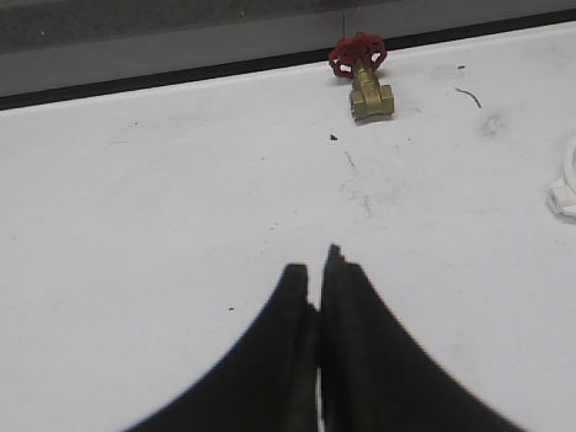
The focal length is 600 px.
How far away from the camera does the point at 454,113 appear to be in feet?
1.598

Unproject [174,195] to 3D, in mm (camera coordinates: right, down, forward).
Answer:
(-85, -16, 459)

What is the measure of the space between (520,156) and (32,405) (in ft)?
1.184

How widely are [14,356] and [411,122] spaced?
0.325m

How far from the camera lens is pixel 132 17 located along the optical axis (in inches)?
20.03

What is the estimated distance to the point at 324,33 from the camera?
544 millimetres

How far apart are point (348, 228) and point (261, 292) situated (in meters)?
0.076

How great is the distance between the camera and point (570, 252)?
381mm

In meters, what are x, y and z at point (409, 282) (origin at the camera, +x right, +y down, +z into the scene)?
(0.077, 0.042, 0.381)

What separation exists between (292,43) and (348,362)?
49.7 centimetres

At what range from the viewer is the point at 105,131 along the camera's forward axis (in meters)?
0.522

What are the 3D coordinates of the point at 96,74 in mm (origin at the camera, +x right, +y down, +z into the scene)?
(-173, -129, 553)

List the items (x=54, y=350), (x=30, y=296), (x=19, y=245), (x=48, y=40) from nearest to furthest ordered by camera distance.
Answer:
1. (x=54, y=350)
2. (x=30, y=296)
3. (x=19, y=245)
4. (x=48, y=40)

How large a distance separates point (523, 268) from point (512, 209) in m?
0.051

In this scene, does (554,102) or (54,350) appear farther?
(554,102)

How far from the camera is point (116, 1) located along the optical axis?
19.51 inches

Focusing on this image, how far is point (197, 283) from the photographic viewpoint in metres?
0.401

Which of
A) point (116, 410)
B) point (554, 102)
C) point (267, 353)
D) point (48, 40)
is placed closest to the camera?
point (267, 353)

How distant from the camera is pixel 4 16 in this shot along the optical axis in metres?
0.495

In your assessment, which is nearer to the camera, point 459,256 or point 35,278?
point 459,256

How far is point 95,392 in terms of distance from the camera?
1.174 ft

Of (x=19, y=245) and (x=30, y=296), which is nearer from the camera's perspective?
(x=30, y=296)

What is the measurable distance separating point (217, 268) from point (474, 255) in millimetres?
169
